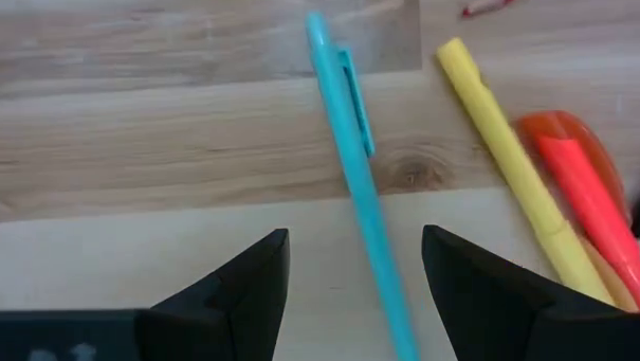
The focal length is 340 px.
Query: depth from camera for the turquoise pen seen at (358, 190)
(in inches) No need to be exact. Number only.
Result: 5
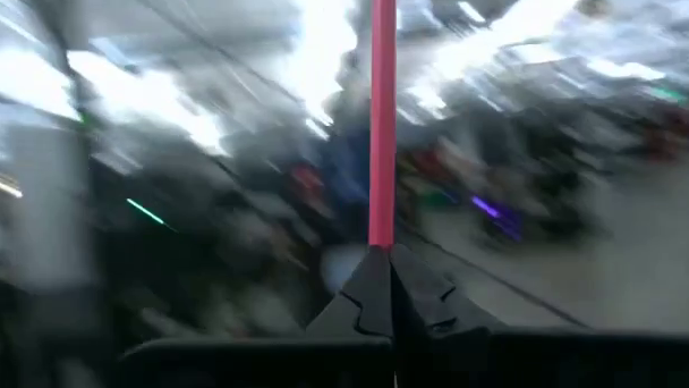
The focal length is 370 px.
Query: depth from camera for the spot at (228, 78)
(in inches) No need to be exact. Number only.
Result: 113
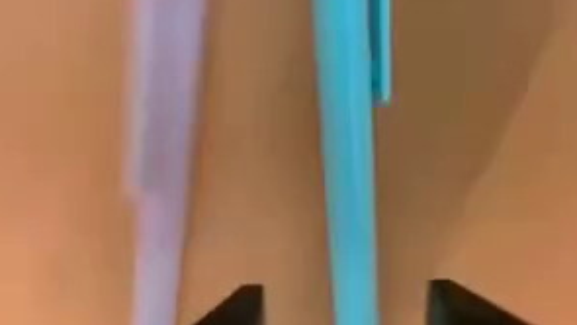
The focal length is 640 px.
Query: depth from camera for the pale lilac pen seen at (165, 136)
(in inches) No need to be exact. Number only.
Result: 5
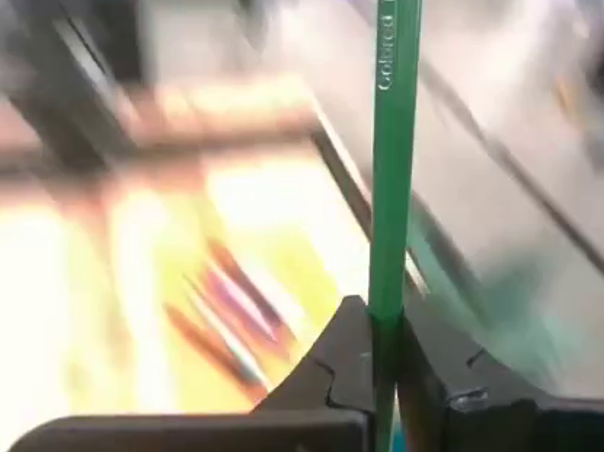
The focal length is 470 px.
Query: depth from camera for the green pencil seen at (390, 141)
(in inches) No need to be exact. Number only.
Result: 3
